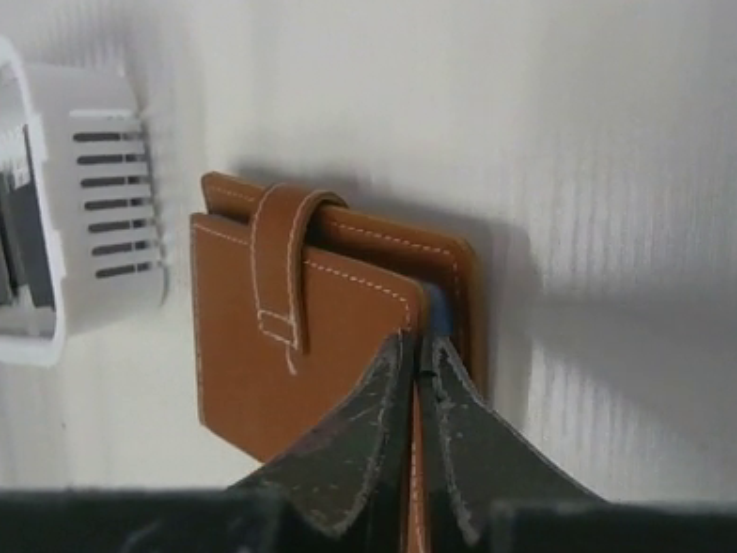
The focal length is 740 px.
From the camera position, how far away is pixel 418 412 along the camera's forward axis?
0.350 ft

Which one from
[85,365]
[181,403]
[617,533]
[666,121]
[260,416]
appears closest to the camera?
[617,533]

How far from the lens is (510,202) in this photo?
149 mm

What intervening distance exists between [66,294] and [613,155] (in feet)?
0.567

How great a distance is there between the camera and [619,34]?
0.125 metres

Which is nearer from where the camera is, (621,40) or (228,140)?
(621,40)

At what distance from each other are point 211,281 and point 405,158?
0.072 meters

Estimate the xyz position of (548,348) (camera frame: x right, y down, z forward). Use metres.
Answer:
(0.037, 0.015, 0.148)

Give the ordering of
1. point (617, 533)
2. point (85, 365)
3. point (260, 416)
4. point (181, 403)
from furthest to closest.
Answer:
point (85, 365) → point (181, 403) → point (260, 416) → point (617, 533)

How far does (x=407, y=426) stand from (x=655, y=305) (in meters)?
0.057

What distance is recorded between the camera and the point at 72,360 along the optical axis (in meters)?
0.345

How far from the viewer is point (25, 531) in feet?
0.113

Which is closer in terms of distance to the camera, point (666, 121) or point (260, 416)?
point (666, 121)

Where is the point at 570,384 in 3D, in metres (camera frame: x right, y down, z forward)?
(0.041, 0.022, 0.145)

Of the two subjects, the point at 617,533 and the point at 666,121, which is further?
the point at 666,121

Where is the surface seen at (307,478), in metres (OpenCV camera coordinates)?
(-0.006, 0.021, 0.080)

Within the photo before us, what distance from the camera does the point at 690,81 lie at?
11.7 cm

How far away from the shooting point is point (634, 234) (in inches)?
5.10

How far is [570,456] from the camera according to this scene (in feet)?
0.486

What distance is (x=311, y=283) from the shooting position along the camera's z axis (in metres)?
0.174

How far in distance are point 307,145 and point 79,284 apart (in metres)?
0.092

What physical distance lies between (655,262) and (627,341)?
0.016 metres

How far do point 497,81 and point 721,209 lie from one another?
0.052 meters
